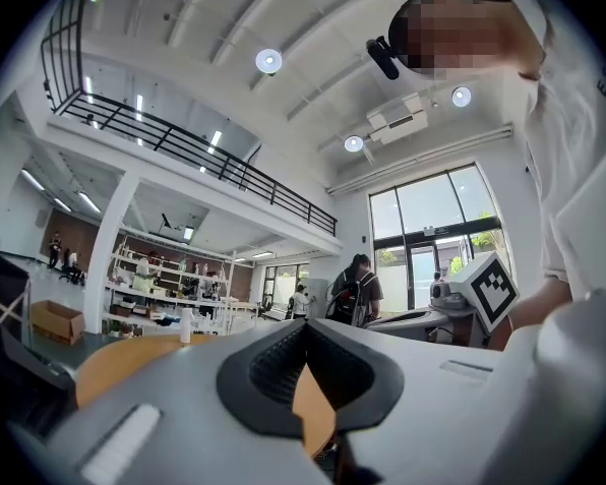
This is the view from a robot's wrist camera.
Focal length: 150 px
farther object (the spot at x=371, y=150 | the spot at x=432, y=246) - the spot at x=371, y=150
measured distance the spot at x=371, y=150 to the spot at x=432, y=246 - 3.7 m
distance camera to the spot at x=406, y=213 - 4.1 m
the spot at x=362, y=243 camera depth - 4.6 m
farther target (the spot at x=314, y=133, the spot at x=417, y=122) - the spot at x=314, y=133
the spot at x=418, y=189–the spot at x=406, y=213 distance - 0.9 m
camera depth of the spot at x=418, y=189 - 4.0 m
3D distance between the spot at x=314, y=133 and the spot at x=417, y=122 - 3.0 m
